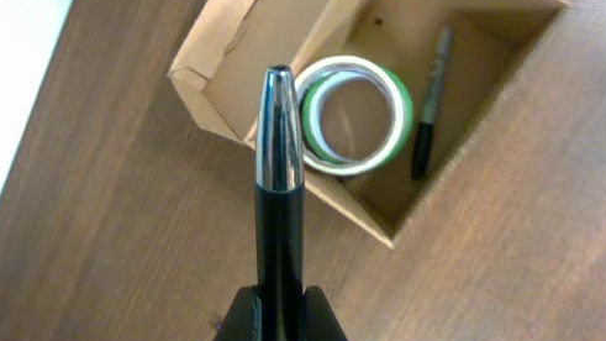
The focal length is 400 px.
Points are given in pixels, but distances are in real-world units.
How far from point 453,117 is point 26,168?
0.490m

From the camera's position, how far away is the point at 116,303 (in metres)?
0.456

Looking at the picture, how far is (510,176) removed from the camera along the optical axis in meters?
0.353

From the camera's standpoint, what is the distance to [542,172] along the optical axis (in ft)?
1.140

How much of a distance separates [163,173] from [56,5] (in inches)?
9.11

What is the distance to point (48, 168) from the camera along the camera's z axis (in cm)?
46.9

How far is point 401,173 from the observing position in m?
0.371

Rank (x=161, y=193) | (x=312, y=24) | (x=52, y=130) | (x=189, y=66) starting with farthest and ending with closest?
(x=52, y=130)
(x=161, y=193)
(x=189, y=66)
(x=312, y=24)

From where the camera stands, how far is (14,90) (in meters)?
0.447

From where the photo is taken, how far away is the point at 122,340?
1.496 feet

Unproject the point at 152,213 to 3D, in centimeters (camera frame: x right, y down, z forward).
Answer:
(-16.7, 4.7, 43.8)

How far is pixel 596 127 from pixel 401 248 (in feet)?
0.623

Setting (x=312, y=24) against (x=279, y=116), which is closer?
(x=279, y=116)

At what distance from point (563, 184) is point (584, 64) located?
10.0cm

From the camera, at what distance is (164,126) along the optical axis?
429 mm

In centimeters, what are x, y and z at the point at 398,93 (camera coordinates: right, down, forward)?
(7.1, -5.8, 30.3)

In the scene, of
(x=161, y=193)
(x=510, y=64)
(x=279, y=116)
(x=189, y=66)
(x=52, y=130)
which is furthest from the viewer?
(x=52, y=130)

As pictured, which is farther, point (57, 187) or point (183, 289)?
point (57, 187)

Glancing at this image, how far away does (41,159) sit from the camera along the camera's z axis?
18.52 inches

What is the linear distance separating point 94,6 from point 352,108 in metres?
0.316

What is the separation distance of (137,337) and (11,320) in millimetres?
188

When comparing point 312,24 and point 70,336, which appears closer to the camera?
point 312,24

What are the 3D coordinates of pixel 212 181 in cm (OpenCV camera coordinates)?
(-9.5, 1.1, 41.9)
